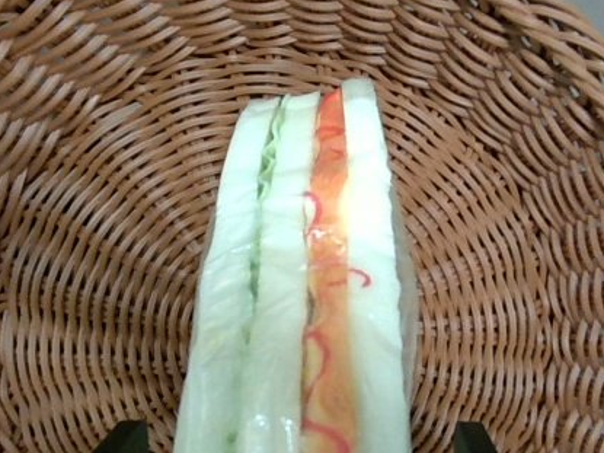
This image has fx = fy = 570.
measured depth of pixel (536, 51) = 17.8 cm
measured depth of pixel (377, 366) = 12.1 cm
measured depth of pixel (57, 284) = 22.1 cm
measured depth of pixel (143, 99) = 22.2 cm
